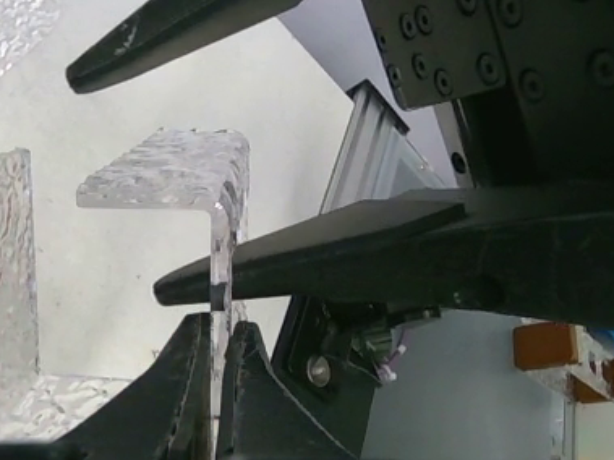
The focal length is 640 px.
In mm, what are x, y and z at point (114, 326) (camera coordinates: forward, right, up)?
(454, -142, -71)

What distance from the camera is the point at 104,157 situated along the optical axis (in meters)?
0.49

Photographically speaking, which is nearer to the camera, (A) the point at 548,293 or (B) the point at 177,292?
(A) the point at 548,293

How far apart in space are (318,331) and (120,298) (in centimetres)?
20.5

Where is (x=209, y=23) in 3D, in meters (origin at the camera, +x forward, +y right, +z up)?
(0.133, -0.020, 0.043)

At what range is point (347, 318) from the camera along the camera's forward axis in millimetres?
617

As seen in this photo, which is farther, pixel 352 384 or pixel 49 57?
pixel 352 384

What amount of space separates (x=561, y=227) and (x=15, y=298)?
0.16m

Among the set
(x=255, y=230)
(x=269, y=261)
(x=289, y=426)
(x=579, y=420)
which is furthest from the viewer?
(x=579, y=420)

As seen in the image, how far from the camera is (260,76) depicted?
66.5 centimetres

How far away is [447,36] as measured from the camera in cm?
14.3

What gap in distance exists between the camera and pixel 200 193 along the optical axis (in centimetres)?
12.7

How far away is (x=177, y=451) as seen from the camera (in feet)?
0.23

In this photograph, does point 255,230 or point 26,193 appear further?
point 255,230

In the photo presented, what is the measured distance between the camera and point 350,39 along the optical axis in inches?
30.03

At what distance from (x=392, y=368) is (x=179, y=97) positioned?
1.174ft

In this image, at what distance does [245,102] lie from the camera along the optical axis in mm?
635

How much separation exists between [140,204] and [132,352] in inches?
14.41

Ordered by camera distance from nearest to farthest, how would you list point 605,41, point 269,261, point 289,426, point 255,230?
1. point 289,426
2. point 605,41
3. point 269,261
4. point 255,230

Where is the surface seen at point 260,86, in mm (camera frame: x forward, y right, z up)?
(660, -49, 147)

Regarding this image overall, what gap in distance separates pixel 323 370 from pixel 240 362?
49.4cm

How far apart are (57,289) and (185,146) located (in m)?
0.29

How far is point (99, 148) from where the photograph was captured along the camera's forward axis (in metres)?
0.49
